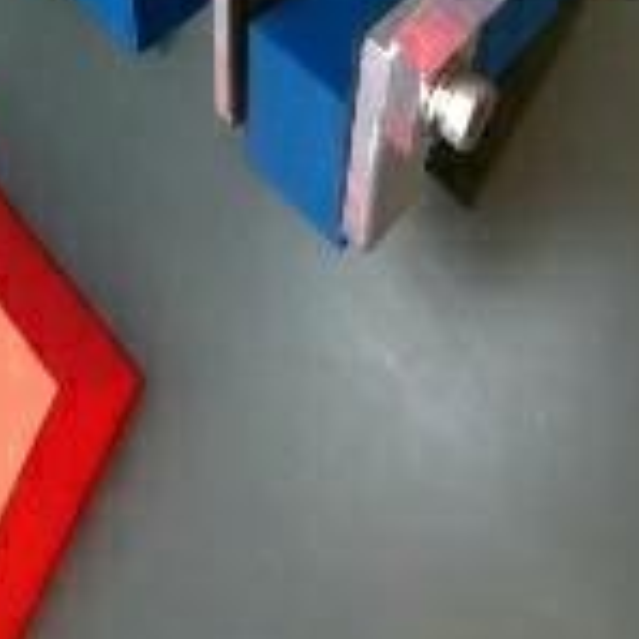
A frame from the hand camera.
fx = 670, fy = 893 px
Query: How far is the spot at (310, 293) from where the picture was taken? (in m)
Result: ~0.257 metres
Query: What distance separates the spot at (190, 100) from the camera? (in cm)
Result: ~27.7 centimetres
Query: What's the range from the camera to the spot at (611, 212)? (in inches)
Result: ~8.7 inches
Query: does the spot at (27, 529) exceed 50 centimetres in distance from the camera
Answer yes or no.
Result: no
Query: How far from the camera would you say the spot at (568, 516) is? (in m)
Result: ~0.225 metres
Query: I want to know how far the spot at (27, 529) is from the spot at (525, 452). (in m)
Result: ~0.190 metres
